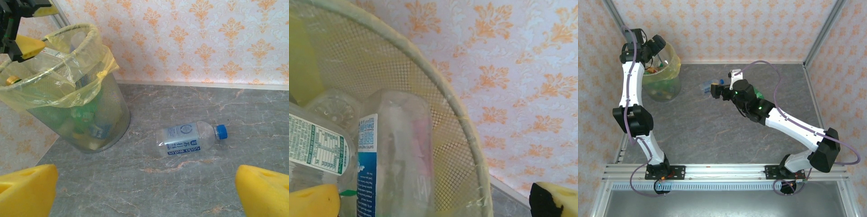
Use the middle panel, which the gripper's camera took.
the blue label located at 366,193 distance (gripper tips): 3 inches
